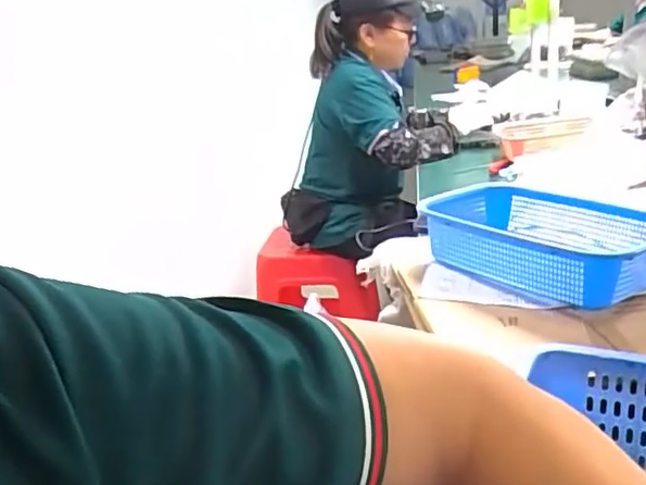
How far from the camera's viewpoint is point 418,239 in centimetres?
102.0

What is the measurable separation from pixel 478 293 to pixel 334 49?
1300 millimetres

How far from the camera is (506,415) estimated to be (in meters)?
0.251

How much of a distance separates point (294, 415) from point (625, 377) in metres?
0.399

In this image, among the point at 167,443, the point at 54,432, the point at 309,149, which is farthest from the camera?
the point at 309,149

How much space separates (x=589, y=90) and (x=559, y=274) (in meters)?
1.229

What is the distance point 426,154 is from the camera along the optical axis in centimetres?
156.0

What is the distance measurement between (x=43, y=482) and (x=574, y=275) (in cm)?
59.2

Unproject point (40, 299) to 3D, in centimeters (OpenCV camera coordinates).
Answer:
(-8.8, 1.8, 20.2)

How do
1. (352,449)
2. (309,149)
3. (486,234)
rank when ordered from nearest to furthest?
(352,449), (486,234), (309,149)

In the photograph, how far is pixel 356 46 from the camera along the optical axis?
5.663 feet

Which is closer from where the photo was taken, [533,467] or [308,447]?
[308,447]

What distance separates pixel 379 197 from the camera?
179.1 centimetres

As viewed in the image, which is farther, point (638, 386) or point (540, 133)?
point (540, 133)

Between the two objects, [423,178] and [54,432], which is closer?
[54,432]

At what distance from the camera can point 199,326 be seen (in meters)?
0.229

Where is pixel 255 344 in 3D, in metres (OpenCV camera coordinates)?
(-0.025, 0.037, 0.233)

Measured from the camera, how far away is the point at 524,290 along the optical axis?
73.3cm

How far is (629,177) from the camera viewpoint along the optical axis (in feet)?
4.286

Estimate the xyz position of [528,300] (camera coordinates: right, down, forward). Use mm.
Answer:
(238, 67, 729)

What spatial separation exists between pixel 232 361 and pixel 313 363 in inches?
1.22

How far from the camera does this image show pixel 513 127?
1.553 m

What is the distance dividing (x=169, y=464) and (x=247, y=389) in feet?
0.110
